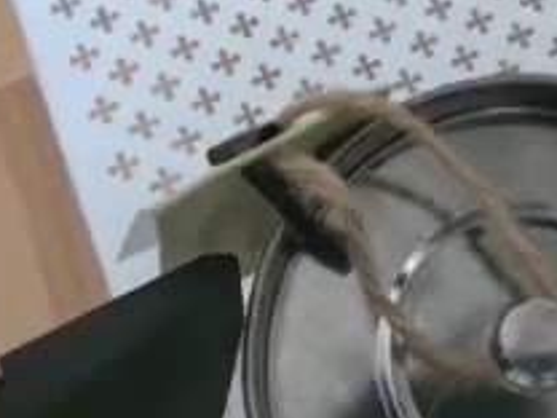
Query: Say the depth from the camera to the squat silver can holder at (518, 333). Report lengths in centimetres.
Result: about 10.3 cm
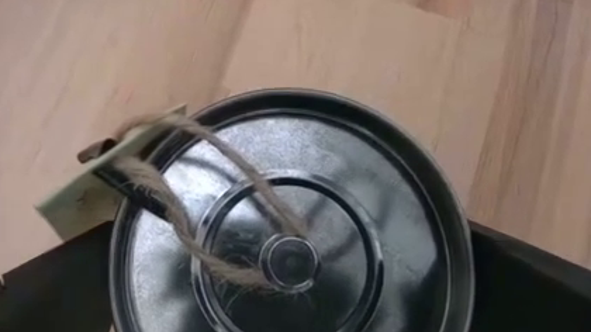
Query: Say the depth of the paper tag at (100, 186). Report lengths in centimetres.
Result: about 9.4 cm
